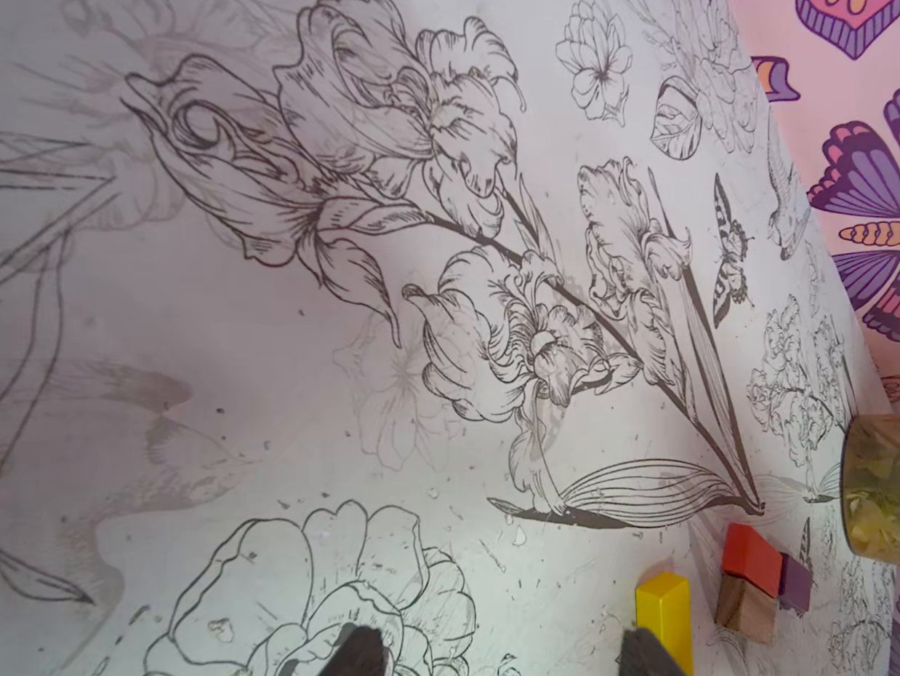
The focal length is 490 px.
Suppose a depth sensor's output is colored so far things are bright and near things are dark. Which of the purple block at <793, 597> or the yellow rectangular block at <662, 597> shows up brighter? the purple block
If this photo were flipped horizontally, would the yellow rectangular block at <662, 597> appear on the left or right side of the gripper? left
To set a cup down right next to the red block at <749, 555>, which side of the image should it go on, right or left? right
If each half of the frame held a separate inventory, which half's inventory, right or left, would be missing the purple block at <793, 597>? left
